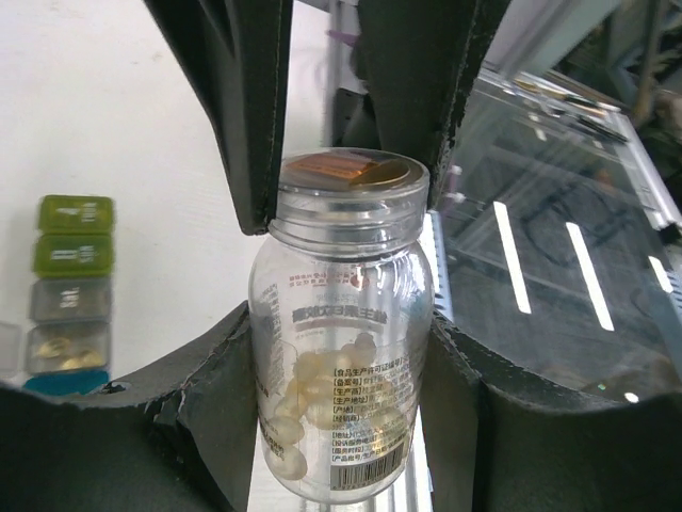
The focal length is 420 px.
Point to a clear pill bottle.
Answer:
(342, 352)

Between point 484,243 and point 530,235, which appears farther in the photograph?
point 530,235

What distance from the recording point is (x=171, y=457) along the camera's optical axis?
0.212 ft

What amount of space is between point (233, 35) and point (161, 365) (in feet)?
0.217

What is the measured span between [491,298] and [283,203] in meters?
0.346

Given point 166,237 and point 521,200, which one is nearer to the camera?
point 166,237

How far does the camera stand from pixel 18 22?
1.139ft

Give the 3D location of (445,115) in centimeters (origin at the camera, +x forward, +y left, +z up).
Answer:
(9.6, -2.4, 3.3)

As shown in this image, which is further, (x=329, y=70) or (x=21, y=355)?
(x=329, y=70)

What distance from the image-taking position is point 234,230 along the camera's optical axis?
0.323 meters

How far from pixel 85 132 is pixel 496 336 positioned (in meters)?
0.377

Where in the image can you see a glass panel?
(554, 267)

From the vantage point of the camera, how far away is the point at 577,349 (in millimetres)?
401

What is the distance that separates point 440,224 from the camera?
0.420 metres

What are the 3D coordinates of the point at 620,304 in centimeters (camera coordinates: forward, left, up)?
(46.3, -31.3, -5.0)

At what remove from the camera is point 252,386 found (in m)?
0.116

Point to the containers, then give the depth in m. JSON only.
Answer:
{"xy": [71, 283], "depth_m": 0.238}

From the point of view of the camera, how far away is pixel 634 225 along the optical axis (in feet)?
1.852

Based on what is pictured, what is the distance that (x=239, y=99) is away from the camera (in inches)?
3.06

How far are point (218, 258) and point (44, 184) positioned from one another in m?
0.128
